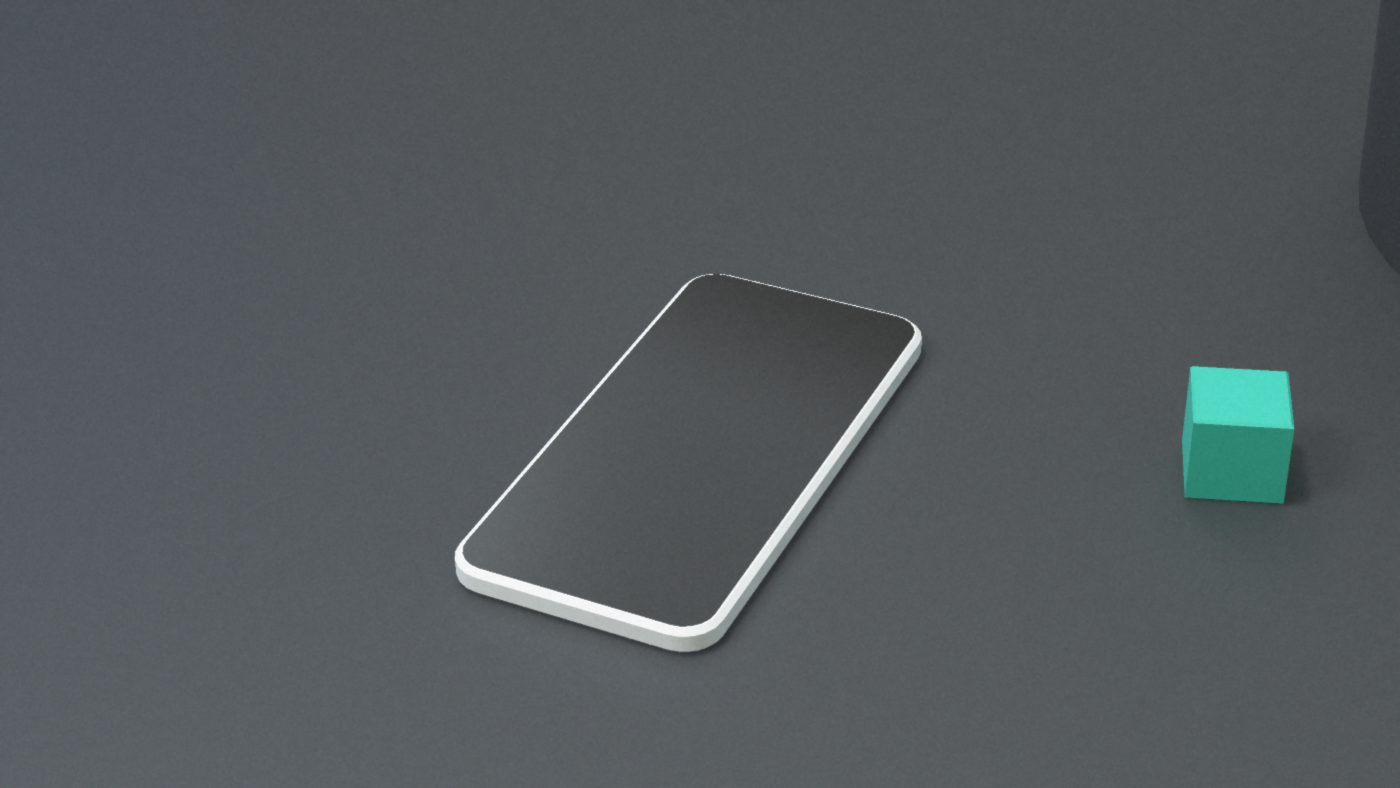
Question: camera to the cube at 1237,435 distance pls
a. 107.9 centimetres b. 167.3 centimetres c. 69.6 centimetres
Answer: c.

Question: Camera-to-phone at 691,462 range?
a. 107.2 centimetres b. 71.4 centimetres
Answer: b.

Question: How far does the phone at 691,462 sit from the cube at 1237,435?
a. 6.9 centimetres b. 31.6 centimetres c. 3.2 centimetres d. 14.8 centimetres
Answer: d.

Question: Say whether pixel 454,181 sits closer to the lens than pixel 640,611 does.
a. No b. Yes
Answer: a.

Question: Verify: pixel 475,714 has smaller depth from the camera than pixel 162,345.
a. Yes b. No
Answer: a.

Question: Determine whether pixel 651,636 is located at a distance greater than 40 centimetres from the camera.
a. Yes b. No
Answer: a.

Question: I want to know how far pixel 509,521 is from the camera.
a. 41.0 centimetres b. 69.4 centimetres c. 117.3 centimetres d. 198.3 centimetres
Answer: b.

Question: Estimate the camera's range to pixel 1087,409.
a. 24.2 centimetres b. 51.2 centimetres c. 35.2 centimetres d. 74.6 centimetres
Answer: d.

